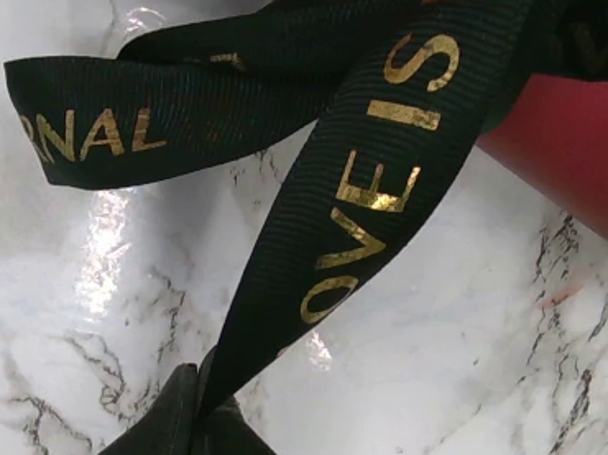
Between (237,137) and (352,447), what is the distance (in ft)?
0.389

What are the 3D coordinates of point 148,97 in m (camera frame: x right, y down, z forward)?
(-0.026, -0.022, 0.109)

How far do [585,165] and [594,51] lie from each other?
0.116 ft

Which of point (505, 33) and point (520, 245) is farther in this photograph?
point (520, 245)

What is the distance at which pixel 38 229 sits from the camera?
0.160 m

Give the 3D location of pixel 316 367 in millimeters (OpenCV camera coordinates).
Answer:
(3, 40, 183)

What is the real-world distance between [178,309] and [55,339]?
0.118 ft

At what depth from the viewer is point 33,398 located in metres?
0.176

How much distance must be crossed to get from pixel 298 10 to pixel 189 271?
83 mm

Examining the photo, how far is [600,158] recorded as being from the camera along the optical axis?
12.3 centimetres

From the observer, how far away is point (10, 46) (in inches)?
5.75

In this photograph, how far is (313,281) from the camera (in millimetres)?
91

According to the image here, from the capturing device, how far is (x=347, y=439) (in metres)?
0.192

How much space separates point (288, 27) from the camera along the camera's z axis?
0.106m

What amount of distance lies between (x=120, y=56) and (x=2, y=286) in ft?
0.256

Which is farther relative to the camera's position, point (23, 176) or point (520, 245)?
point (520, 245)

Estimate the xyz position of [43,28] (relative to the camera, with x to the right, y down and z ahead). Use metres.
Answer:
(-0.059, -0.045, 0.146)

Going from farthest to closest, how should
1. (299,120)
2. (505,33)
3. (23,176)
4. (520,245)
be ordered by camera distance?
(520,245), (23,176), (299,120), (505,33)

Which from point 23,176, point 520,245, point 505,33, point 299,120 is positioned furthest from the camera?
point 520,245

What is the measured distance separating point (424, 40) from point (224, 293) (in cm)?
10.4

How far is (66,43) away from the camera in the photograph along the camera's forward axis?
0.148 meters

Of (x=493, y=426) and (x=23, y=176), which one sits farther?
(x=493, y=426)

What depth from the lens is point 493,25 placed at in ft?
0.267
